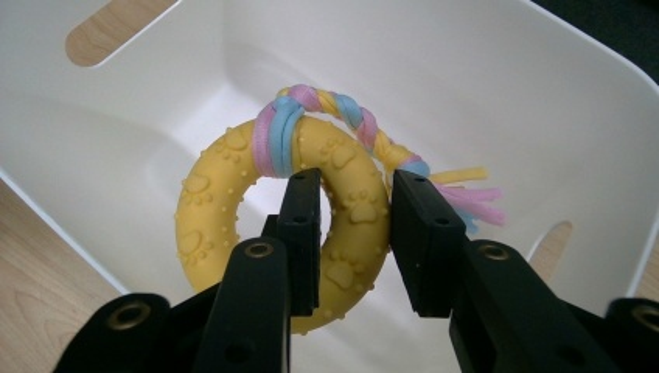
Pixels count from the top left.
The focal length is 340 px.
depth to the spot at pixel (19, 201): 10.1 in.
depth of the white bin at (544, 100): 6.8 in.
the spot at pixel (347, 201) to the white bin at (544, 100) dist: 5.4 in.
